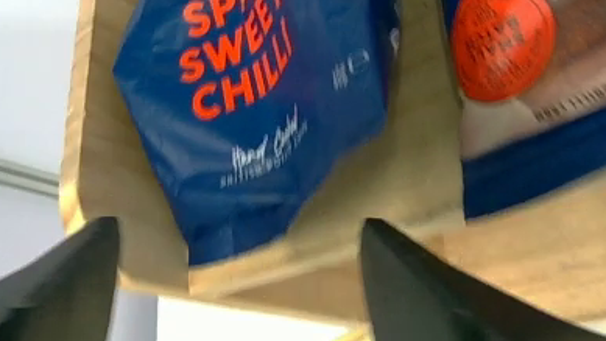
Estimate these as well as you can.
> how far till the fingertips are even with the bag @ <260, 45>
Still 6.6 cm.
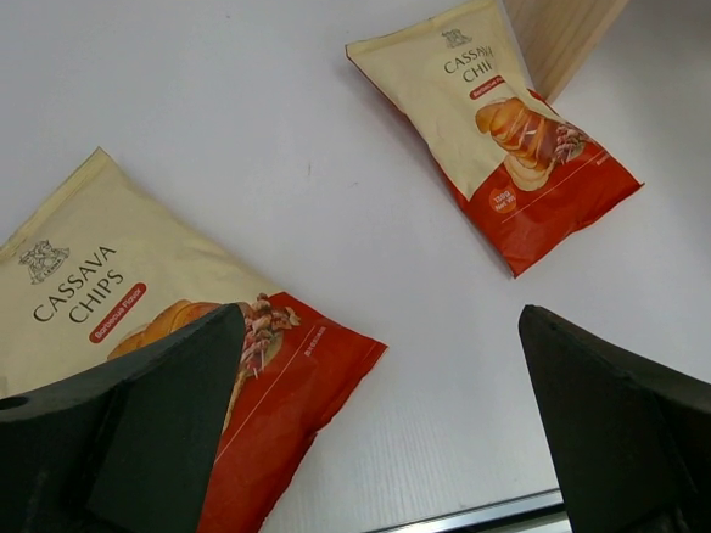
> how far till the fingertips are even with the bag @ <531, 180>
Still 26.9 cm.
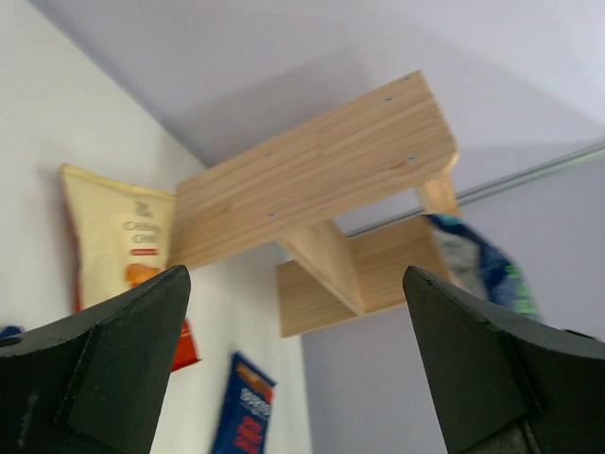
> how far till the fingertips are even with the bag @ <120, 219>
Still 23.6 cm.
